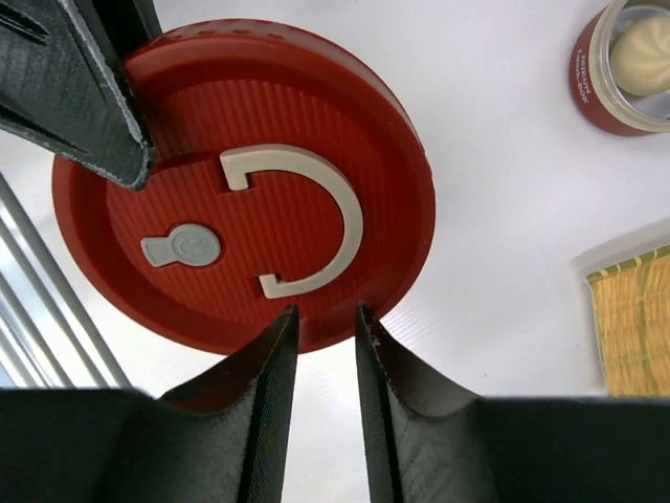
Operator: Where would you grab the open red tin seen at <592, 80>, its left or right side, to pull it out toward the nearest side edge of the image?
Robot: right
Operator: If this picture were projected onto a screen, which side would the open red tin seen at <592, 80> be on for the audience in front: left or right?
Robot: right
